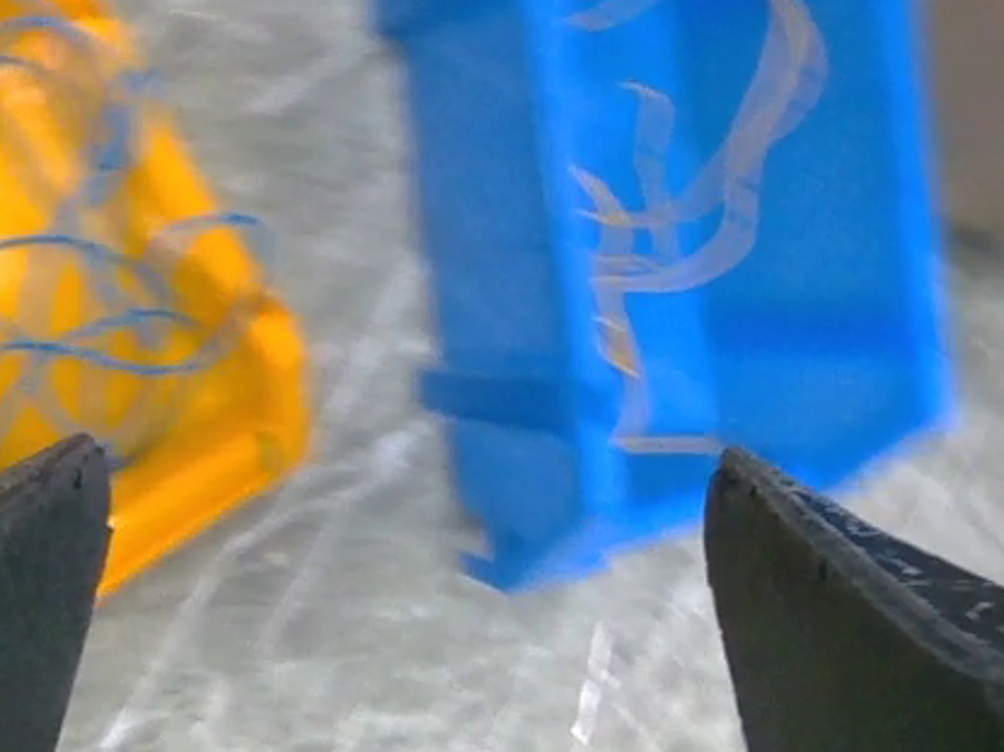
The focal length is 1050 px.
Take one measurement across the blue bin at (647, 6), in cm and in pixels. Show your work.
True size ≈ 17.2 cm
Edge pixels: (420, 194), (924, 136)
Apparent size = √((924 - 420)² + (194 - 136)²) = 507 px
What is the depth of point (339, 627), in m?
0.377
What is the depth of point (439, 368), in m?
0.374
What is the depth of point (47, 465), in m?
0.127
